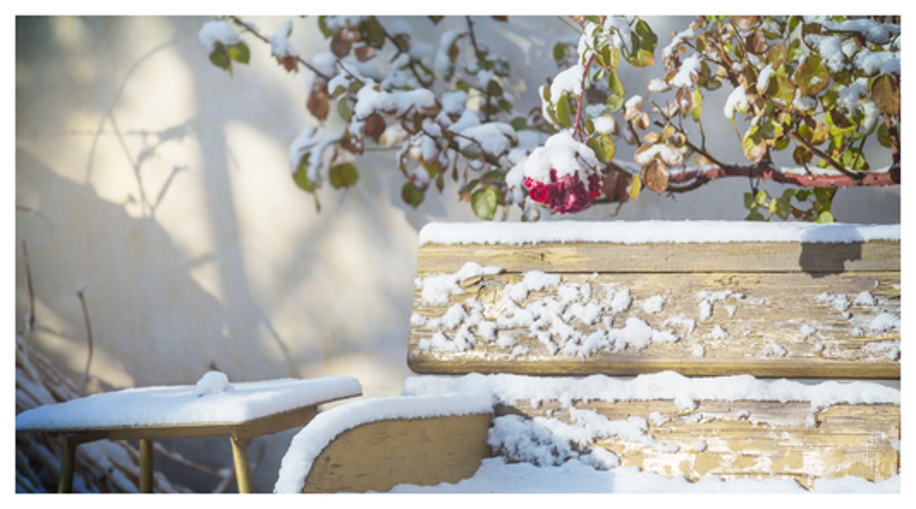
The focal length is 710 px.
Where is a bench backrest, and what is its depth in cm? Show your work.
Pixel: (659, 298)
Edge pixels: (415, 298), (899, 301)
Size in pixels = sqrt((899 - 415)^2 + (301 - 298)^2) = 484 px
Physical size ≈ 68.0 cm
Distance from the camera = focal length * physical size / size in pixels = 710 * 68.0 / 484 = 99.8 cm
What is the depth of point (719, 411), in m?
0.95
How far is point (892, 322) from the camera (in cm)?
93.4
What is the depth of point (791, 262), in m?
0.98
